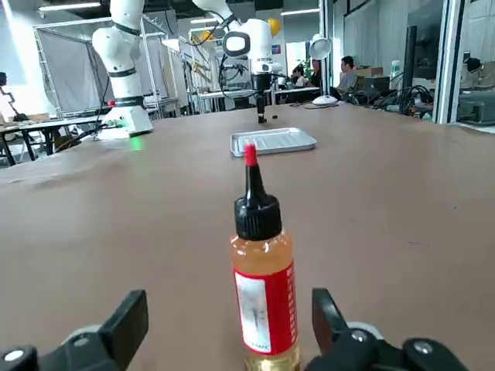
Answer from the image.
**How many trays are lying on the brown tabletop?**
There is one tray on the tabletop.

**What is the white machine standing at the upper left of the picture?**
It is a robot arm.

**Move the end effector until it points at the oil bottle at (263,278) — how far in each direction, sideways and vertical, in mm?**
right 15, up 13

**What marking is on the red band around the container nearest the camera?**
A white label panel

